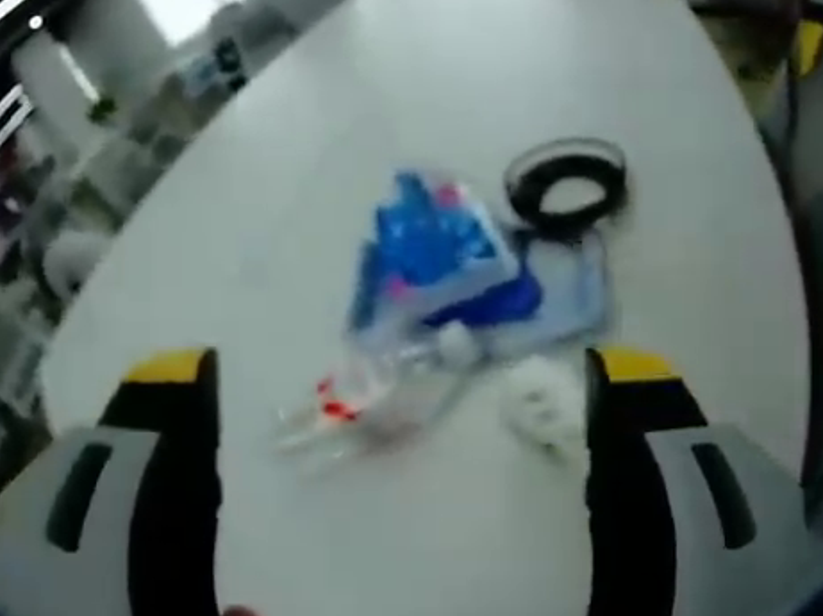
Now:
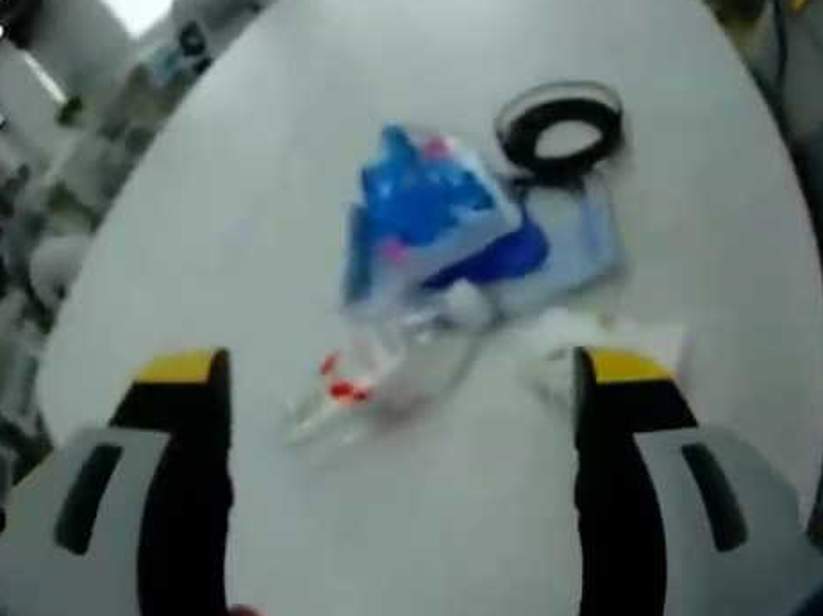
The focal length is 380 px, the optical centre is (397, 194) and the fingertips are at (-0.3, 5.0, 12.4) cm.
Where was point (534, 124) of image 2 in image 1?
[542, 178]
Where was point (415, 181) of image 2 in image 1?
[425, 224]
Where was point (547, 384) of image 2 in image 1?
[523, 424]
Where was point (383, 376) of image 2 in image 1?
[373, 401]
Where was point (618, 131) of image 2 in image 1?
[622, 188]
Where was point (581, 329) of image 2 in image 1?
[560, 377]
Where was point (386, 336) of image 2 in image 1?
[380, 365]
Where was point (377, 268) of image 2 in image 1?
[381, 302]
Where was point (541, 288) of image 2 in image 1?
[531, 335]
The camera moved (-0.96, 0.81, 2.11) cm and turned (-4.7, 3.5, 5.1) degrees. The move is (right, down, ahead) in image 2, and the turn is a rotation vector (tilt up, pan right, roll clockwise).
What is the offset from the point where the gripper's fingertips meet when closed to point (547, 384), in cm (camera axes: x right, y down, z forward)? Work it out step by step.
Match in image 1: (523, 424)
Lens distortion: too large to triangulate
Depth ≈ 16.5 cm
Right of the camera ≈ 7.6 cm
Down from the camera ≈ 9.7 cm
From the fingertips = (right, down, depth) − fingertips = (7.6, 9.7, 16.5) − (-0.3, 5.0, 12.4) = (7.9, 4.7, 4.1) cm
Would the fingertips close on that exact spot? no
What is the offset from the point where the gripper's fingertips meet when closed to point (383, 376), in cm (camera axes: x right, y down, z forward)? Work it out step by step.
Match in image 1: (373, 401)
Lens distortion: large, but it has little effect on this depth
Without the rotation = (373, 401) rotated by (4.7, -3.5, -5.1) degrees = (368, 365)
Shift in x = 368 − 383 = -15 px
Pixels from centre = 368 − 397 = -29 px
Depth = (focal length × move right − pixels from centre × move ahead) / shift = (380 × (-0.96) − (-29) × 2.11) / (-15) = (-364.8 − (-61.19)) / (-15) = -303.61 / (-15) = 20.2 cm
Right of the camera ≈ -0.8 cm
Down from the camera ≈ 10.5 cm
From the fingertips = (right, down, depth) − fingertips = (-0.8, 10.5, 20.2) − (-0.3, 5.0, 12.4) = (-0.5, 5.5, 7.8) cm
Would the fingertips close on that exact spot? no
